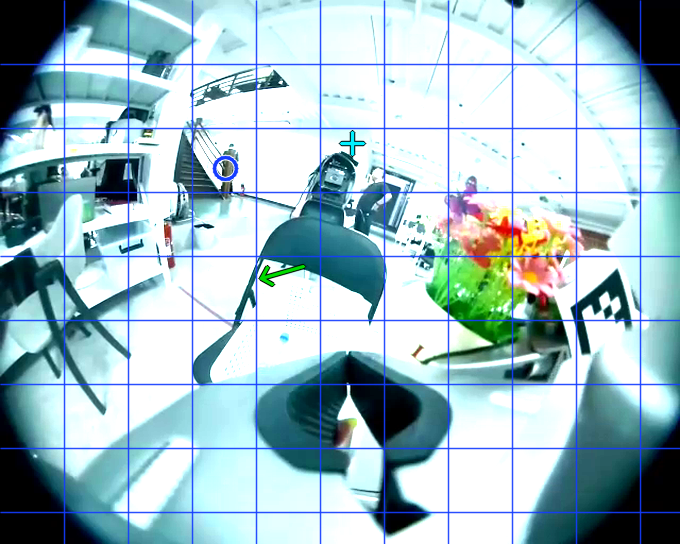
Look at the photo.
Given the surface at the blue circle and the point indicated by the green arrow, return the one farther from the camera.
the surface at the blue circle
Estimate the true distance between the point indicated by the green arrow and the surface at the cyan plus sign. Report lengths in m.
~3.920 m
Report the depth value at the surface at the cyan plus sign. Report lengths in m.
~3.393 m
